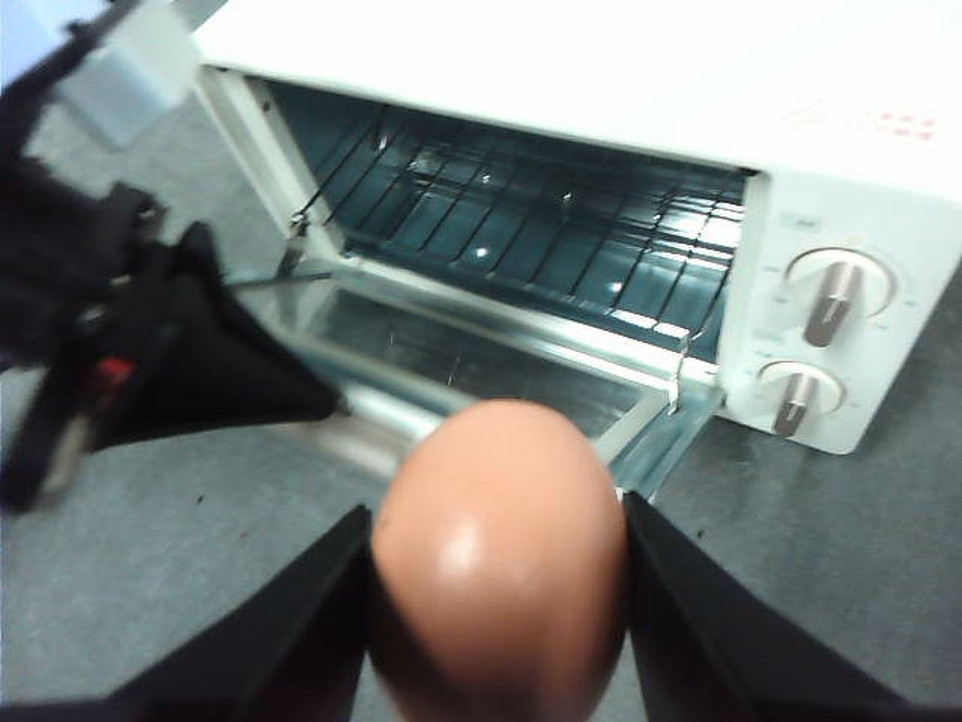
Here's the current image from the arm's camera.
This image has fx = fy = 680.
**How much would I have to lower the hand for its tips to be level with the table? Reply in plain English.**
The tips are 0.250 m up.

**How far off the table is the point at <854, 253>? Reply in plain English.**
Its height is 0.171 m.

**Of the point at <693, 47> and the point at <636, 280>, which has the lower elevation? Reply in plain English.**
It's the point at <636, 280>.

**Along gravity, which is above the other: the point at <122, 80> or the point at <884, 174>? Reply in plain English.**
It's the point at <122, 80>.

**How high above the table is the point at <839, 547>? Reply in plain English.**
It's 0.000 m up.

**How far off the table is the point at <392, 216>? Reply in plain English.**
It's 0.031 m up.

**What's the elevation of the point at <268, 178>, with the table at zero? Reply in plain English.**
Its height is 0.119 m.

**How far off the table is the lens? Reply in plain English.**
It's 0.367 m up.

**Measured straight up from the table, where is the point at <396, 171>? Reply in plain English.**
It's 0.053 m up.

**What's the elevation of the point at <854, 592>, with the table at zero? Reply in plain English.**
Its height is 0.000 m.

